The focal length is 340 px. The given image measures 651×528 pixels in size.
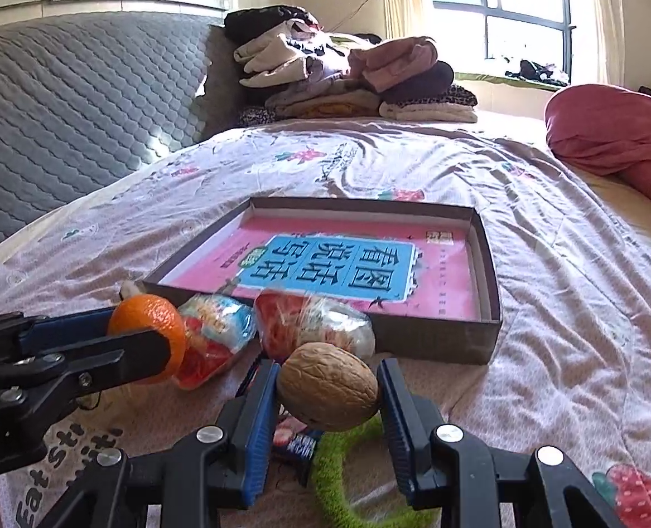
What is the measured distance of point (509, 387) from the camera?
0.625 feet

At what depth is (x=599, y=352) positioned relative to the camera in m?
0.199

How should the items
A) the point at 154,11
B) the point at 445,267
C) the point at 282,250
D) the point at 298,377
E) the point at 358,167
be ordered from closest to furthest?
the point at 298,377
the point at 445,267
the point at 282,250
the point at 358,167
the point at 154,11

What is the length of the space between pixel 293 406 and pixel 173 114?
121.7cm

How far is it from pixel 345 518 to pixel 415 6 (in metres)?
2.882

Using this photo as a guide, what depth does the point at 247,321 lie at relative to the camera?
230mm

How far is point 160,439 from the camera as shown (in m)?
0.181

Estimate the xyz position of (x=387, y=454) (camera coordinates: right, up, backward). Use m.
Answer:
(0.033, -0.103, -0.163)

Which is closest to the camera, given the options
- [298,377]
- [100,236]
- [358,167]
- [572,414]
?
[298,377]

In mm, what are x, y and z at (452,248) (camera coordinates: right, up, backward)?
(137, 18, -355)

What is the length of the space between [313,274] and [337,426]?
0.234 meters

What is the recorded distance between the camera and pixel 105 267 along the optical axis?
38.1 centimetres

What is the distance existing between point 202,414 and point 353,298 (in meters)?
0.156

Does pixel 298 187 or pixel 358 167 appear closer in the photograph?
pixel 298 187

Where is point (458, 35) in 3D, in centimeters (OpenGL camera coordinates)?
(130.0, 230.2, -266.8)

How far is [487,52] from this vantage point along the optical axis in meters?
2.671

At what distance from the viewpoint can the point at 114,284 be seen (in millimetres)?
352

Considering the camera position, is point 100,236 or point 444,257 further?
point 100,236

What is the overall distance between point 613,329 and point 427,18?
2.723m

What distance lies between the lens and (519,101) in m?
2.311

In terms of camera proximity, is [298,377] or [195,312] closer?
[298,377]

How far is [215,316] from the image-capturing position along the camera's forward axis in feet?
0.693

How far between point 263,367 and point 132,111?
1080 mm
